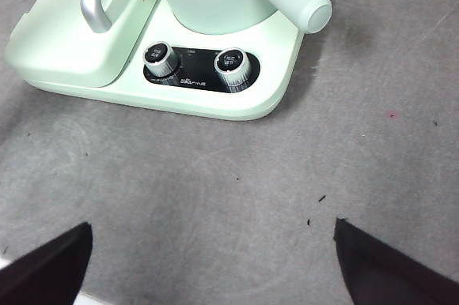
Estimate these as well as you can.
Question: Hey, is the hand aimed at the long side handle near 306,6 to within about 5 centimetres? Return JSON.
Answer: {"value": false}

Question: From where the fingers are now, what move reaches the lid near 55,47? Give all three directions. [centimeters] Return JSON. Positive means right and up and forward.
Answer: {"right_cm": -18.1, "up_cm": 3.0, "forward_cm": 32.5}

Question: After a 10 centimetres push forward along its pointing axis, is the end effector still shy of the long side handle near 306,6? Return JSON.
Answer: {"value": true}

